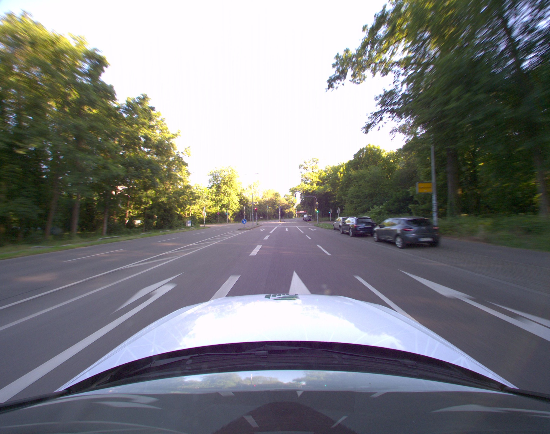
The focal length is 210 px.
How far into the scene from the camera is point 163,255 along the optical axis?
28.5ft

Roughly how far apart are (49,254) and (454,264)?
16.3m

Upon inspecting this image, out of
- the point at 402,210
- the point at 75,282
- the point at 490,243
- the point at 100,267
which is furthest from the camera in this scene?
the point at 402,210

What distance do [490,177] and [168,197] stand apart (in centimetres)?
2884

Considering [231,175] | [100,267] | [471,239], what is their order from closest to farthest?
[100,267]
[471,239]
[231,175]

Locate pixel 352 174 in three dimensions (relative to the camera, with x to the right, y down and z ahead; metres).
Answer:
(11.92, -6.64, 33.47)

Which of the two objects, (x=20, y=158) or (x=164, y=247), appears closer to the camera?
(x=164, y=247)

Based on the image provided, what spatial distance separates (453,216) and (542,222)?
23.8 ft

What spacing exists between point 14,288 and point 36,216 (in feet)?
44.4

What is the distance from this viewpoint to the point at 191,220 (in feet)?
123

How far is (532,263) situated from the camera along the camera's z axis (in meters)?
5.89

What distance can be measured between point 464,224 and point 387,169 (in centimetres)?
2697

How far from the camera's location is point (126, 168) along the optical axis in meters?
17.4

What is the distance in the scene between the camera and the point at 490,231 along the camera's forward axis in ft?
32.5

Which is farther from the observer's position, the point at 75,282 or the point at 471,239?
the point at 471,239

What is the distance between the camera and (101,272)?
598 centimetres

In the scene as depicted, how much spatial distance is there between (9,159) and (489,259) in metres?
28.2

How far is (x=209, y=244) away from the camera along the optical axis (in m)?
12.1

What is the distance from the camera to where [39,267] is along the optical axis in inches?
267

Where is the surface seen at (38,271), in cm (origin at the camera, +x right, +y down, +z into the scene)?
(-741, 169, 634)

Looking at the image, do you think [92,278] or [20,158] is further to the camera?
[20,158]

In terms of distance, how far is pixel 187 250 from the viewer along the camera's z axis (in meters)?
9.80

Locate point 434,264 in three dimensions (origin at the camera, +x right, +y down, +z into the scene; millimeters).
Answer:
(4818, 1497, 6383)
